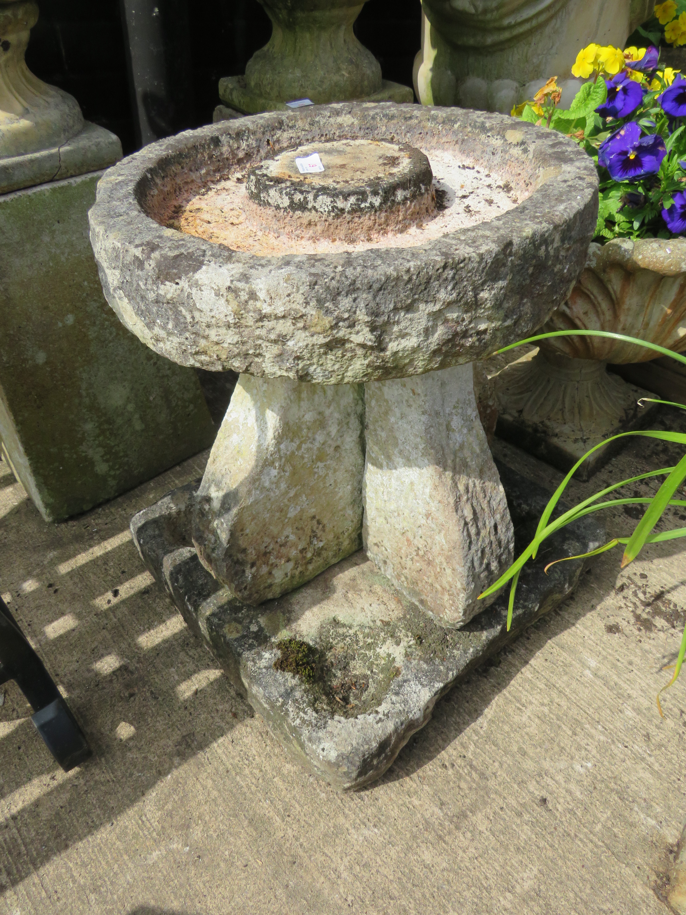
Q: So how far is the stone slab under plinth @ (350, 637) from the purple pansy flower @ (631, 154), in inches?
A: About 23.8 in
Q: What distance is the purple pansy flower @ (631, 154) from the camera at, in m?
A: About 1.065 m
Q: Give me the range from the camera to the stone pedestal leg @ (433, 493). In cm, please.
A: About 97.5 cm
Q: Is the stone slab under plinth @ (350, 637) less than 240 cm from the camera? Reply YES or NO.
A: YES
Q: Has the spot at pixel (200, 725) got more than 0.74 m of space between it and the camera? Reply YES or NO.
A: YES
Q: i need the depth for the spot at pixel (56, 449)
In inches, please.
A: About 47.8 in
